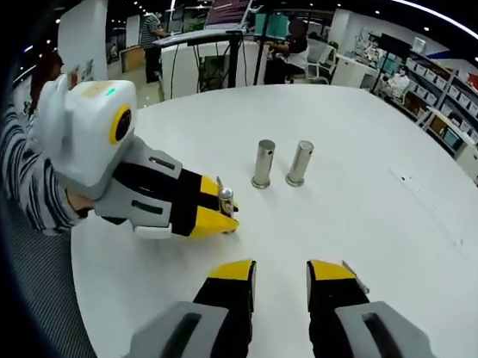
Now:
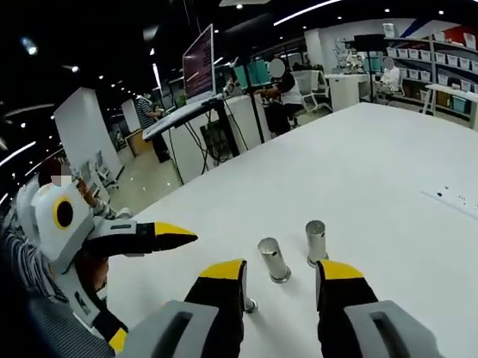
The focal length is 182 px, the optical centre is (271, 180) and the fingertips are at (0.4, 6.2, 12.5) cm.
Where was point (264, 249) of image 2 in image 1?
[262, 148]
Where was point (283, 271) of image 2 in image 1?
[265, 179]
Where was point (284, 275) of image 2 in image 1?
[264, 183]
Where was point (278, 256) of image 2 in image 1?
[270, 158]
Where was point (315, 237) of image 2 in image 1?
[303, 152]
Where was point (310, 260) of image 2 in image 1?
[289, 178]
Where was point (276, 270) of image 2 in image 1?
[259, 176]
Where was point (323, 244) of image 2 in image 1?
[305, 165]
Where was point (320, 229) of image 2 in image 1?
[310, 147]
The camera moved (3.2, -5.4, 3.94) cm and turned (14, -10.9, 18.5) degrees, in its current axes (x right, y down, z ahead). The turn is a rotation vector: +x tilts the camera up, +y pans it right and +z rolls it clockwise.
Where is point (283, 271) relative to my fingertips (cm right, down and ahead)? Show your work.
In image 1: (265, 179)
Lens distortion: too large to triangulate
Depth: about 18.3 cm
Right of the camera: about 1.3 cm
Down from the camera: about 10.0 cm
From the fingertips = (right, down, depth) - fingertips = (1.3, 10.0, 18.3) - (0.4, 6.2, 12.5) = (0.9, 3.8, 5.8) cm
Between the fingers? no
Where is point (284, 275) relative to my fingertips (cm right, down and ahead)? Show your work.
In image 1: (264, 183)
Lens distortion: too large to triangulate
Depth: about 18.8 cm
Right of the camera: about 1.5 cm
Down from the camera: about 10.9 cm
From the fingertips = (right, down, depth) - fingertips = (1.5, 10.9, 18.8) - (0.4, 6.2, 12.5) = (1.1, 4.7, 6.3) cm
Between the fingers? no
